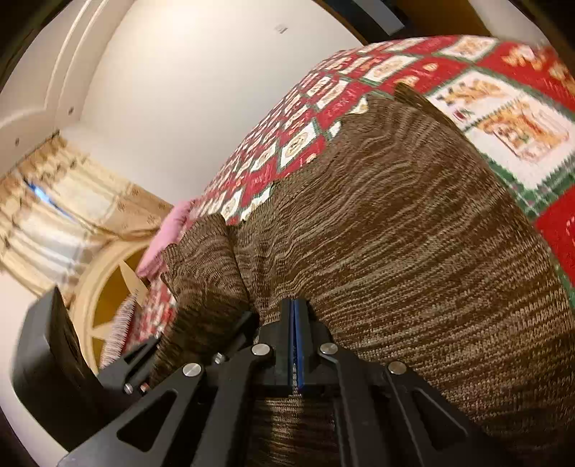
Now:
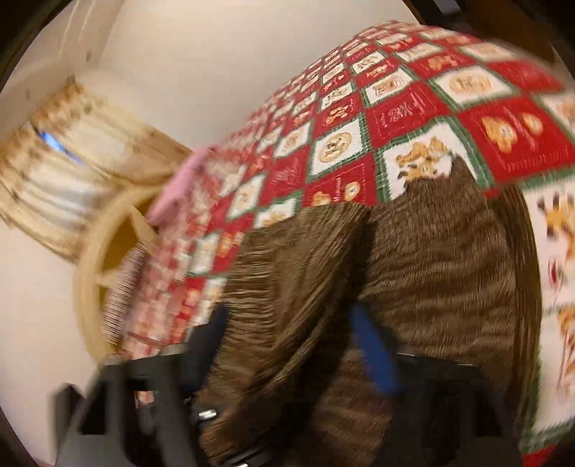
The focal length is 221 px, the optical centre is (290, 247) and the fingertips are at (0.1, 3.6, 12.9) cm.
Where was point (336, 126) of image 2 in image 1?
[296, 133]
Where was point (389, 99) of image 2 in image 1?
[332, 101]
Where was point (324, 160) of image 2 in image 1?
[289, 155]
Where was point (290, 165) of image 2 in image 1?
[263, 171]
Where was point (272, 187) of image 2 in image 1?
[250, 190]
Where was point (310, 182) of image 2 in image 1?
[280, 172]
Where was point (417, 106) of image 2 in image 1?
[351, 96]
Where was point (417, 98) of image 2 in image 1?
[351, 91]
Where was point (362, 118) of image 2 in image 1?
[314, 119]
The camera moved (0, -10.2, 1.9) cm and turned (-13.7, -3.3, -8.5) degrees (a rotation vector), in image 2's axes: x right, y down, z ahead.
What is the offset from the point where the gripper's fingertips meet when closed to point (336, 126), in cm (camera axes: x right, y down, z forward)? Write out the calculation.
Same point in image 1: (296, 133)
Lens distortion: large, but it has little effect on this depth
With the camera's turn undone = (296, 133) rotated by (13.7, 3.3, 8.5) degrees = (335, 58)
Shift in y = 58 - 126 = -68 px
Pixels from centre = 58 - 247 = -189 px
Depth = (focal length · move down - pixels from centre · move ahead) / shift = (221 · (-10.2) - (-189) · 1.9) / (-68) = (-2254.2 - (-359.1)) / (-68) = -1895.1 / (-68) = 27.9 cm
Right of the camera ≈ 6.6 cm
Down from the camera ≈ -17.4 cm
Offset = (right, down, depth) - fingertips = (6.6, -17.4, 27.9) - (0.1, 3.6, 12.9) = (6.5, -21.0, 15.0) cm
Between the fingers? no
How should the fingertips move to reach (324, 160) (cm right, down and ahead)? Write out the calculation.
Same point in image 1: (289, 155)
Lens distortion: small
With the camera's turn undone = (289, 155) rotated by (13.7, 3.3, 8.5) degrees = (323, 86)
Shift in y = 86 - 160 = -74 px
Pixels from centre = 86 - 247 = -161 px
Depth = (focal length · move down - pixels from centre · move ahead) / shift = (221 · (-10.2) - (-161) · 1.9) / (-74) = (-2254.2 - (-305.9)) / (-74) = -1948.3 / (-74) = 26.3 cm
Right of the camera ≈ 4.4 cm
Down from the camera ≈ -11.1 cm
Offset = (right, down, depth) - fingertips = (4.4, -11.1, 26.3) - (0.1, 3.6, 12.9) = (4.3, -14.7, 13.4) cm
Between the fingers? no
